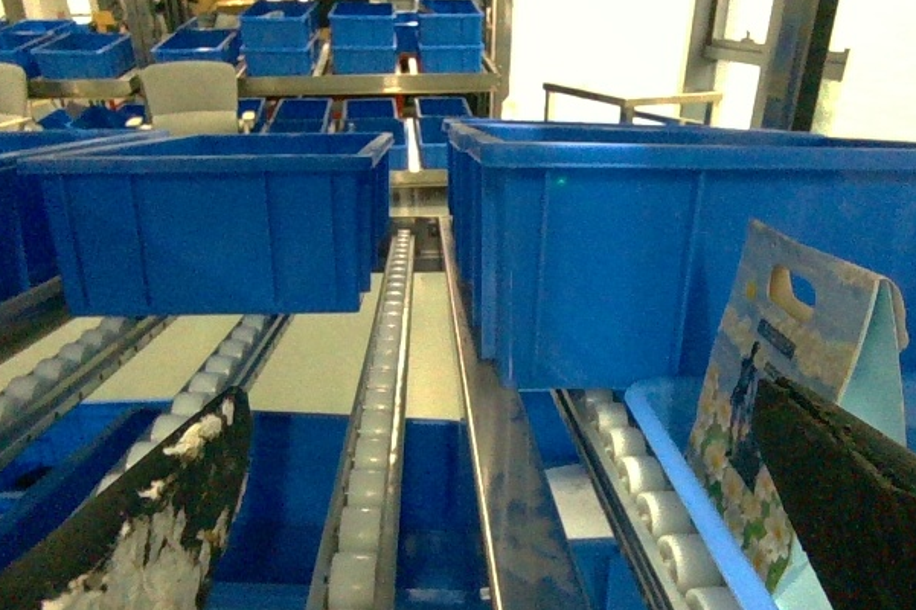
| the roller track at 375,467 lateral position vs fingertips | 5.9cm left |
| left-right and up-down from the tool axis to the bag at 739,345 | 14.1cm right, 12.8cm down |
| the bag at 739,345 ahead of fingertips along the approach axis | 17.9cm |
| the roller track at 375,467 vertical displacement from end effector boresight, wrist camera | 24.2cm down |
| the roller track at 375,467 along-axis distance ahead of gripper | 20.0cm |
